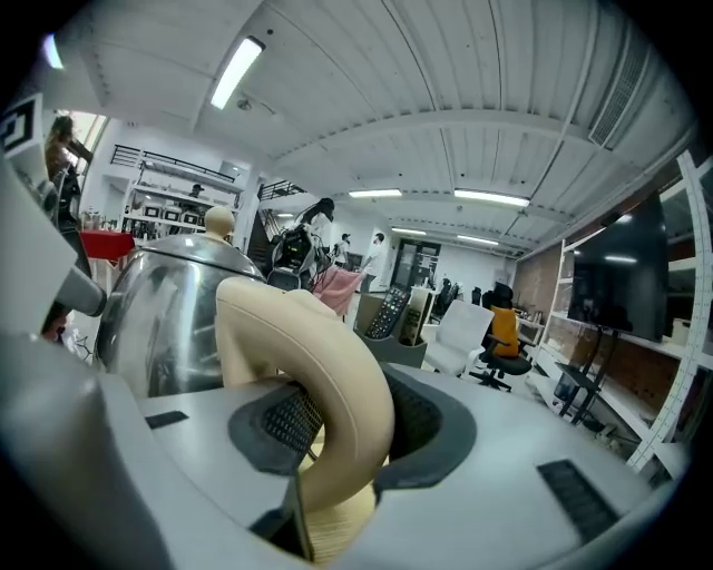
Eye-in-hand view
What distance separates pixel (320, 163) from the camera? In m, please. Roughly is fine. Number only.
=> 3.1
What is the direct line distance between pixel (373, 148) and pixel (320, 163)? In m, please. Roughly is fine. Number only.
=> 1.3
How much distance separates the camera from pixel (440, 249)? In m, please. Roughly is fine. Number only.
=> 4.9
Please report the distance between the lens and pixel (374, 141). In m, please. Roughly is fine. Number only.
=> 2.2
